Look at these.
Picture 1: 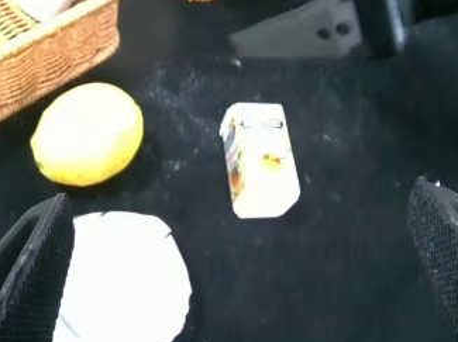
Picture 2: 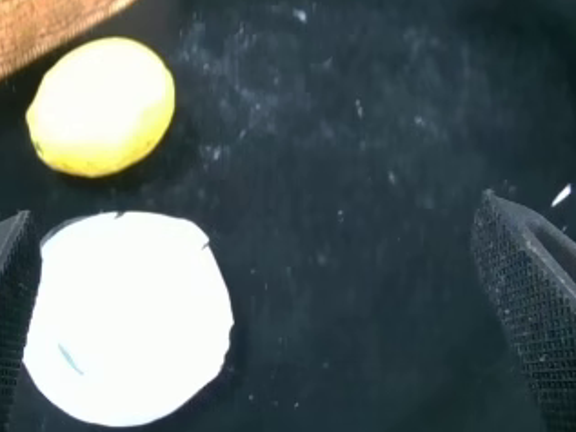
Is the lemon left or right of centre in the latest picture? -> left
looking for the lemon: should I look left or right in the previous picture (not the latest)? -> left
